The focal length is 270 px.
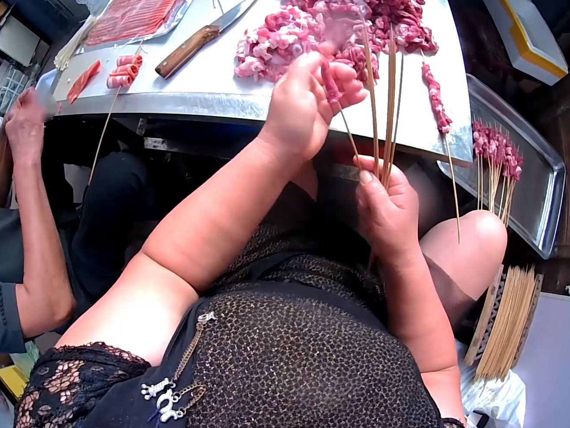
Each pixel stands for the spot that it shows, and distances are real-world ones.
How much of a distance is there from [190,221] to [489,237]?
1.340 feet

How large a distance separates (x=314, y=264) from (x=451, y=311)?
0.745ft

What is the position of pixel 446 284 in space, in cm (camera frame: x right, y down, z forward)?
(24.1, 10.5, 33.7)

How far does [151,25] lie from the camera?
0.374m

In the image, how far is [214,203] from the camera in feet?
0.853

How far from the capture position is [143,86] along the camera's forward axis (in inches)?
14.42

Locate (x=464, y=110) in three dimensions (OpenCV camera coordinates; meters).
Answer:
(0.272, -0.153, 0.316)

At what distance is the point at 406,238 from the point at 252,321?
0.614 feet

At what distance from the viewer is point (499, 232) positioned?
0.315m

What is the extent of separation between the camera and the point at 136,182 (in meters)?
0.407

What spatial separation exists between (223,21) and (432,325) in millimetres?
550

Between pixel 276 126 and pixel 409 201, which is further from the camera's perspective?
pixel 409 201

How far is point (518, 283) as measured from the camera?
1.695 ft

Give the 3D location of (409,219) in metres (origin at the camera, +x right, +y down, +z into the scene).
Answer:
(0.140, 0.007, 0.279)

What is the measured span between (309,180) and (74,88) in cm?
54.5

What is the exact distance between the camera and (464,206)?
827mm

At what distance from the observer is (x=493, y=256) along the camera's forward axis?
314 mm

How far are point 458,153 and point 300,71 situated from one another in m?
0.244

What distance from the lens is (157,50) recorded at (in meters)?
0.375
